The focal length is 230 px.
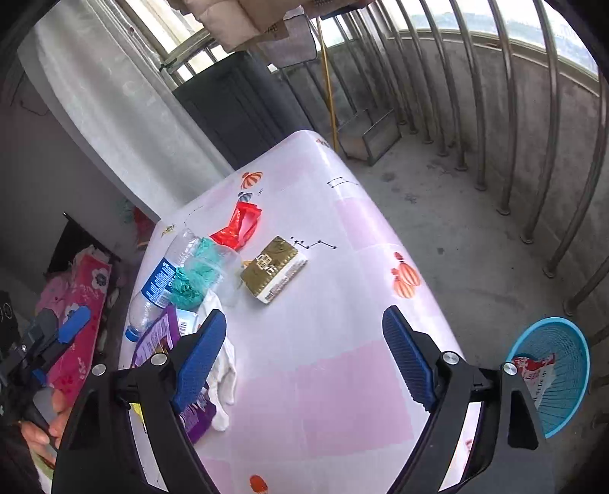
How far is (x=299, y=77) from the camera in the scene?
1144mm

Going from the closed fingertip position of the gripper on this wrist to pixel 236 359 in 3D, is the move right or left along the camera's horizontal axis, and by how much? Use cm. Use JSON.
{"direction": "left", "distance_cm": 8.0}

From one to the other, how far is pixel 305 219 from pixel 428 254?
1.843ft

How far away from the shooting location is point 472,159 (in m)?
0.769

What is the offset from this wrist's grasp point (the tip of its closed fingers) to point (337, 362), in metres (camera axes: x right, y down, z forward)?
(0.031, 0.066, 0.068)

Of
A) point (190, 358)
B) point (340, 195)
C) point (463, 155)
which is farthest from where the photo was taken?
point (463, 155)

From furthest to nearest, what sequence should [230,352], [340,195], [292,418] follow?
[340,195], [230,352], [292,418]

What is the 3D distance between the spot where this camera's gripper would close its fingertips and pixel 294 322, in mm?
123

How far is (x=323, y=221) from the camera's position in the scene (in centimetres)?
31.3

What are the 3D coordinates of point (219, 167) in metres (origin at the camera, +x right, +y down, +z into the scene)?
(-0.341, -0.342, 0.875)

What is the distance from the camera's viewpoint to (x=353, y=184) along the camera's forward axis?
0.350m

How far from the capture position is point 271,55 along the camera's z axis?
90.3cm

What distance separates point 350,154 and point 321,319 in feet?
3.753

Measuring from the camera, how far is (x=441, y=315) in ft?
0.621

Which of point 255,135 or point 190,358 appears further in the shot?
point 255,135

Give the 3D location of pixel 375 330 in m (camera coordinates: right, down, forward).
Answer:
(0.067, 0.072, 0.197)

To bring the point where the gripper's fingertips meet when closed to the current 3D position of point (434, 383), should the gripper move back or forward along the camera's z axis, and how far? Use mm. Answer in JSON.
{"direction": "back", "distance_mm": 69}

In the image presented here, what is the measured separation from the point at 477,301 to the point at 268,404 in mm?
643

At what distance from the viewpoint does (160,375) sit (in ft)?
0.198

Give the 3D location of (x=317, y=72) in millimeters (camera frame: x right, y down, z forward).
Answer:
(89, -1091, 1125)

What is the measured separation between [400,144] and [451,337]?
1.213 metres

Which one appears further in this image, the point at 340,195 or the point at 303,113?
the point at 303,113

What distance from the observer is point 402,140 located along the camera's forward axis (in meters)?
1.118

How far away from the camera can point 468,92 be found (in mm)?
512

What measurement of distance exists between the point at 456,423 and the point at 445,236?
81.1 cm

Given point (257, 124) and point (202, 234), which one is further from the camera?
point (257, 124)

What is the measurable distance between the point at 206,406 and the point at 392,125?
1.341 metres
